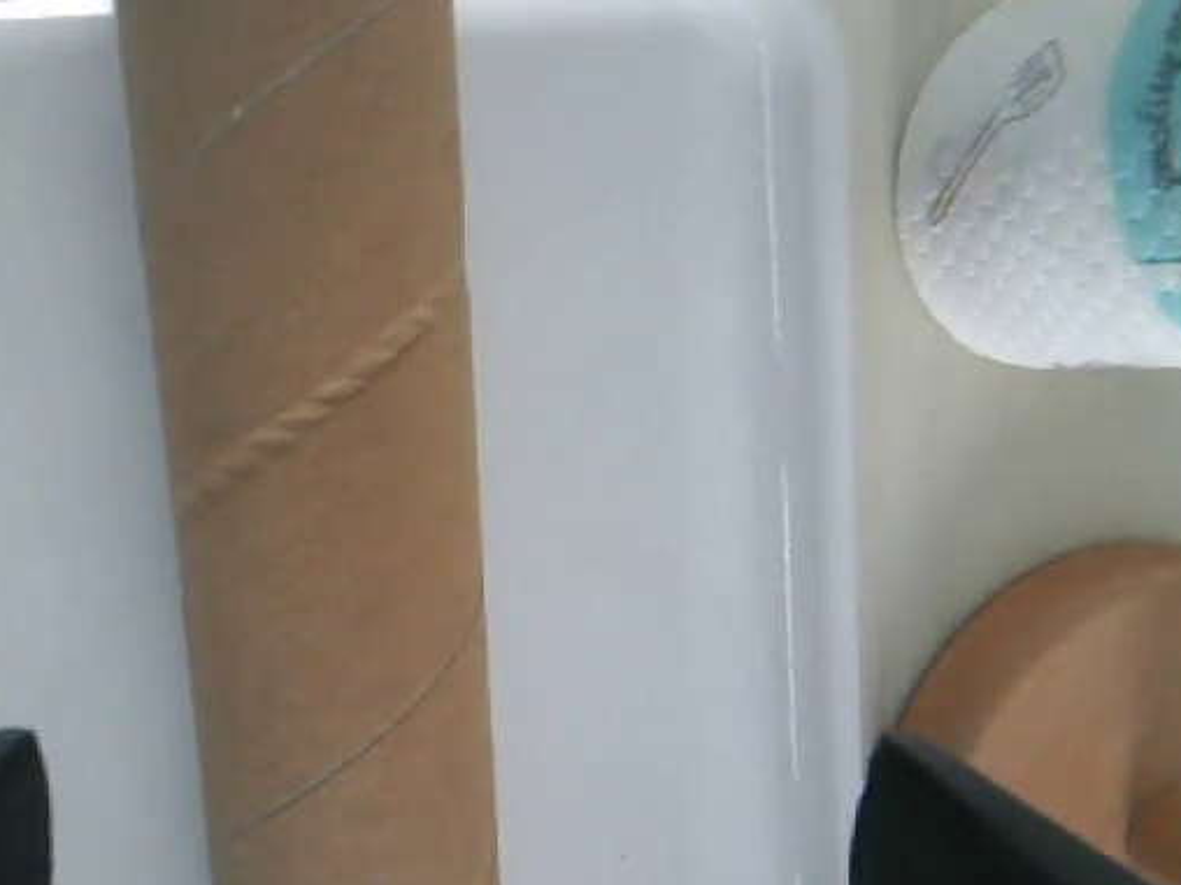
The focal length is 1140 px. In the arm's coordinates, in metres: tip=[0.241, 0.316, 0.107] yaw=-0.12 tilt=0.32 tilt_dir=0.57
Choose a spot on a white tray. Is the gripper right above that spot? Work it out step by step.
White tray: at (659, 465)
Where the gripper would land: (370, 669)
Offset right in the image ≈ 0.073 m
Offset up in the image ≈ 0.024 m
Image right, in the arm's axes = (cos(yaw), sin(yaw)) = (cos(-0.12), sin(-0.12)) = (0.993, -0.120)
Image up, in the arm's axes = (-sin(yaw), cos(yaw)) = (0.120, 0.993)
Move = offset right * image right + offset up * image up = 0.073 * (0.993, -0.120) + 0.024 * (0.120, 0.993) = (0.075, 0.015) m
Goal = tip + move = (0.241, 0.316) + (0.075, 0.015) = (0.316, 0.331) m
Length of the move = sqrt(0.075^2 + 0.015^2) = 0.076 m
Lined up (within 0.02 m)? 0.076 >= 0.02, so no
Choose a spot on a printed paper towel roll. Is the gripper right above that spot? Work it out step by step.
Printed paper towel roll: at (1065, 189)
Where the gripper would land: (370, 669)
Offset right in the image ≈ 0.121 m
Offset up in the image ≈ 0.077 m
Image right, in the arm's axes = (cos(yaw), sin(yaw)) = (cos(-0.12), sin(-0.12)) = (0.993, -0.120)
Image up, in the arm's axes = (-sin(yaw), cos(yaw)) = (0.120, 0.993)
Move = offset right * image right + offset up * image up = 0.121 * (0.993, -0.120) + 0.077 * (0.120, 0.993) = (0.129, 0.062) m
Goal = tip + move = (0.241, 0.316) + (0.129, 0.062) = (0.370, 0.378) m
Length of the move = sqrt(0.129^2 + 0.062^2) = 0.143 m
Lined up (within 0.02 m)? 0.143 >= 0.02, so no
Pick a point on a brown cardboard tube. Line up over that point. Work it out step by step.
Brown cardboard tube: at (321, 535)
Where the gripper would land: (370, 669)
Offset right in the image ≈ -0.008 m
Offset up in the image ≈ 0.021 m
Image right, in the arm's axes = (cos(yaw), sin(yaw)) = (cos(-0.12), sin(-0.12)) = (0.993, -0.120)
Image up, in the arm's axes = (-sin(yaw), cos(yaw)) = (0.120, 0.993)
Move = offset right * image right + offset up * image up = -0.008 * (0.993, -0.120) + 0.021 * (0.120, 0.993) = (-0.005, 0.022) m
Goal = tip + move = (0.241, 0.316) + (-0.005, 0.022) = (0.236, 0.338) m
Length of the move = sqrt((-0.005)^2 + 0.022^2) = 0.023 m
Lined up before the move (within 0.02 m)? 0.023 >= 0.02, so no
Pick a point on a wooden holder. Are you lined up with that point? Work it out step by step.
Wooden holder: at (1077, 700)
Where the gripper would land: (370, 669)
Offset right in the image ≈ 0.164 m
Offset up in the image ≈ -0.026 m
Image right, in the arm's axes = (cos(yaw), sin(yaw)) = (cos(-0.12), sin(-0.12)) = (0.993, -0.120)
Image up, in the arm's axes = (-sin(yaw), cos(yaw)) = (0.120, 0.993)
Move = offset right * image right + offset up * image up = 0.164 * (0.993, -0.120) + (-0.026) * (0.120, 0.993) = (0.160, -0.045) m
Goal = tip + move = (0.241, 0.316) + (0.160, -0.045) = (0.401, 0.271) m
Length of the move = sqrt(0.160^2 + (-0.045)^2) = 0.166 m
Lined up (within 0.02 m)? 0.166 >= 0.02, so no
